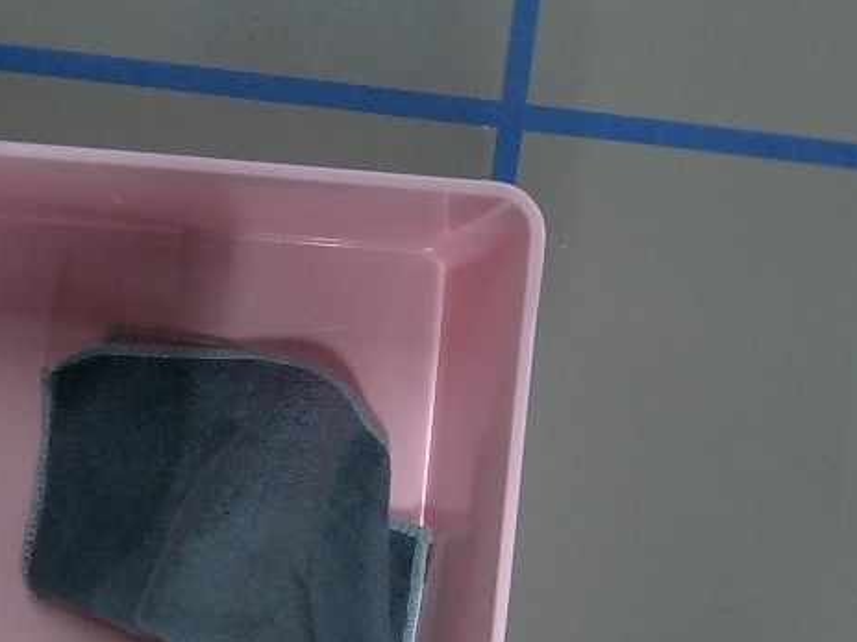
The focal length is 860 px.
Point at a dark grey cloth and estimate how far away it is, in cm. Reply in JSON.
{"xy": [224, 561], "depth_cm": 30.5}
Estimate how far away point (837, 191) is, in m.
0.35
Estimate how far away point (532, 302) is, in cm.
24.6
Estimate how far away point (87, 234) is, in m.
0.34
